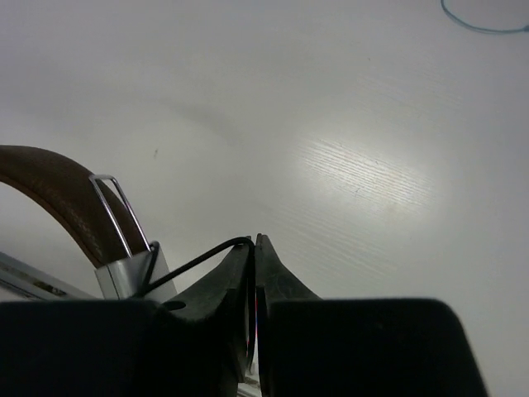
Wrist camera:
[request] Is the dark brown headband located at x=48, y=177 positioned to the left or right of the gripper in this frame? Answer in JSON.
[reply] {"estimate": "left"}
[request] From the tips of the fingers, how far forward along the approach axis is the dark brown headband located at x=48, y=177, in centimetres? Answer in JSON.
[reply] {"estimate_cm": 0.9}
